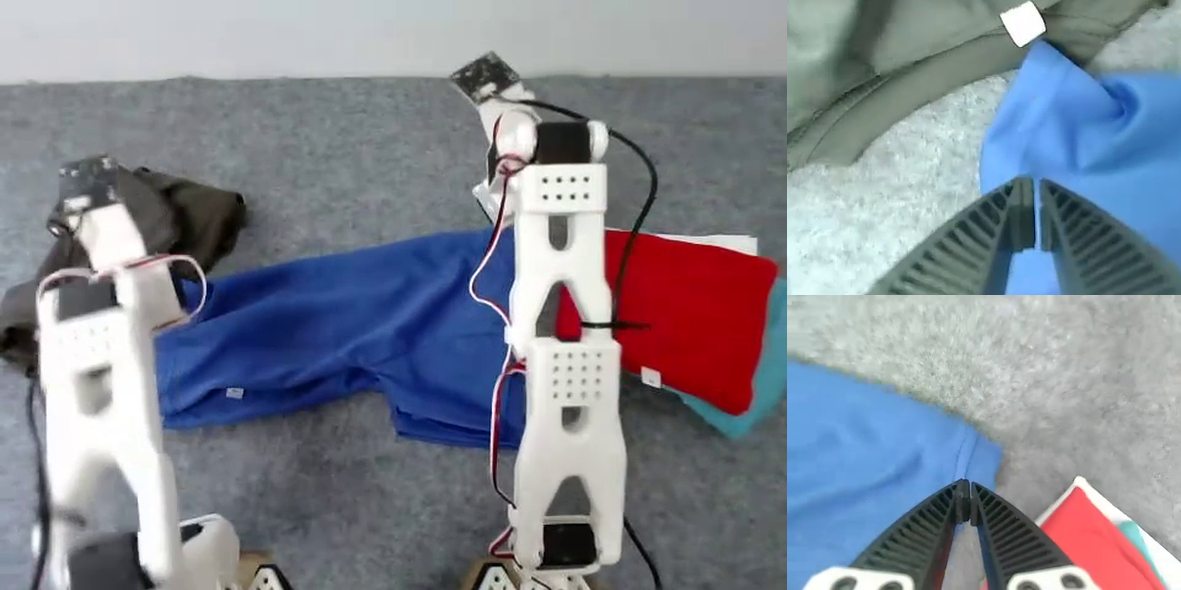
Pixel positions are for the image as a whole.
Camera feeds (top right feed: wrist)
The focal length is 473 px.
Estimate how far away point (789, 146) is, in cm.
18.3
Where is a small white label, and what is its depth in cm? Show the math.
Location: (1022, 24)
Edge pixels: (1007, 32), (1040, 15)
Size in the image = sqrt((1040 - 1007)^2 + (32 - 15)^2) = 37 px
Actual size ≈ 1.3 cm
Depth = focal length * actual size / size in the image = 473 * 1.3 / 37 = 16.6 cm
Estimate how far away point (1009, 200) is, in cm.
11.5
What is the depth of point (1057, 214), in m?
0.113
